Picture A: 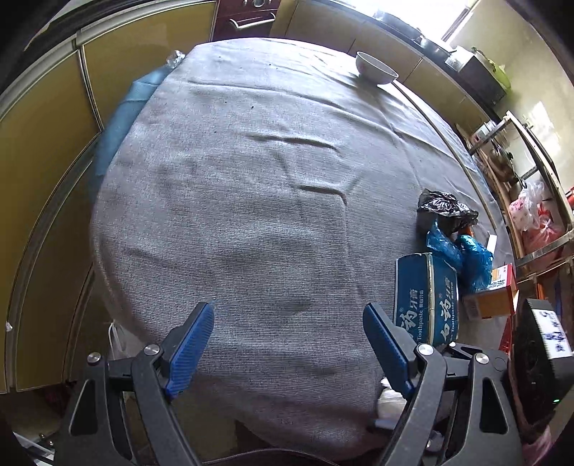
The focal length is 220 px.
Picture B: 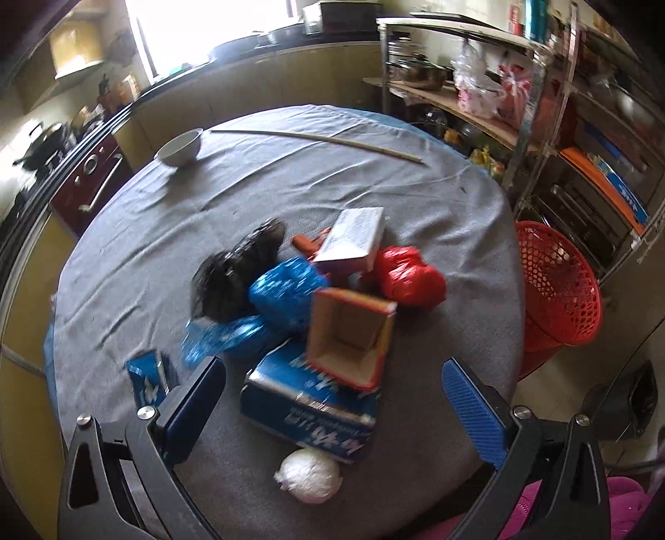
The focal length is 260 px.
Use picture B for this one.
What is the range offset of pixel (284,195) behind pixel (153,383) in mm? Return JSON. {"value_mm": 180}
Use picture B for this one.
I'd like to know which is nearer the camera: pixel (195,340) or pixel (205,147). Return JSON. {"value": "pixel (195,340)"}
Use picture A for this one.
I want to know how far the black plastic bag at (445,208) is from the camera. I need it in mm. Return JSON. {"value_mm": 198}
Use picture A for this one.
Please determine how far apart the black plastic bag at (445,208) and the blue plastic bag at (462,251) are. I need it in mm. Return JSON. {"value_mm": 58}
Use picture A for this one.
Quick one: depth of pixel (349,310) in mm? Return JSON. {"value_mm": 177}
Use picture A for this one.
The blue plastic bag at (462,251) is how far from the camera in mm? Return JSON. {"value_mm": 200}
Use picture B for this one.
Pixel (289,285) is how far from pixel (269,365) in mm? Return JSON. {"value_mm": 60}
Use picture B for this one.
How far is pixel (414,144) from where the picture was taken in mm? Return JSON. {"value_mm": 380}
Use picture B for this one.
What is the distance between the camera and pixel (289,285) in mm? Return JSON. {"value_mm": 189}
